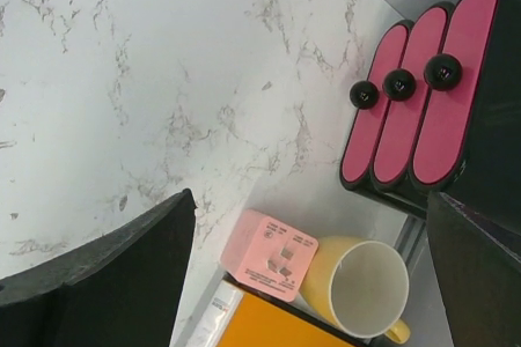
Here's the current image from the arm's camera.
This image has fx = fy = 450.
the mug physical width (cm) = 9.1
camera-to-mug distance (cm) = 42.3
